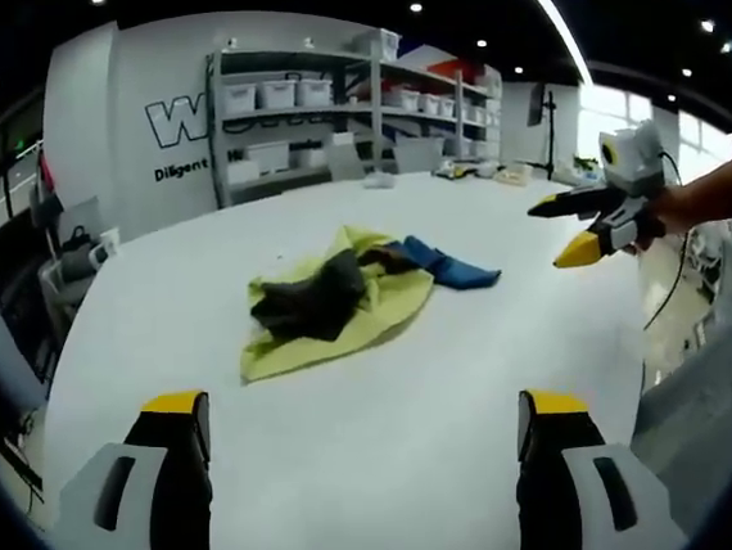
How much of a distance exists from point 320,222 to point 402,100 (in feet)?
8.684

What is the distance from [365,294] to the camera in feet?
1.164

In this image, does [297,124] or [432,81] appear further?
[432,81]

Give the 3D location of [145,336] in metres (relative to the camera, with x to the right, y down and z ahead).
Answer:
(-0.317, 0.089, 0.291)

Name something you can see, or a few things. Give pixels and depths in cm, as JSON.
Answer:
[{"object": "white table", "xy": [376, 478], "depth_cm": 15.9}, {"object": "crumpled garment", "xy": [338, 302], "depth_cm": 32.6}]

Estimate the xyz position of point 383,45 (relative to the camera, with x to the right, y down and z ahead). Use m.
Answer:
(0.174, -2.403, 2.113)

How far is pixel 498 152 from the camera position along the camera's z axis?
428.7 centimetres

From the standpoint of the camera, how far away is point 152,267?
490mm

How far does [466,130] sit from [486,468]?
460.7cm

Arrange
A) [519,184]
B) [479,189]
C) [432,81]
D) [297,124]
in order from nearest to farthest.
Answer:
[479,189] < [519,184] < [297,124] < [432,81]

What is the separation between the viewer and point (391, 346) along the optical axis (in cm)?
28.9

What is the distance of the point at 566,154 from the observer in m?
3.806

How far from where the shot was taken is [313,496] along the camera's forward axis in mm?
144

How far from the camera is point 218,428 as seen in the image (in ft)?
0.624

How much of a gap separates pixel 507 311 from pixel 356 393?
0.745ft

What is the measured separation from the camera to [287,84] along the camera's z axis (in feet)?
5.747

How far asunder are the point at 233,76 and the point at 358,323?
2.757m

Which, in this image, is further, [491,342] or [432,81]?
[432,81]
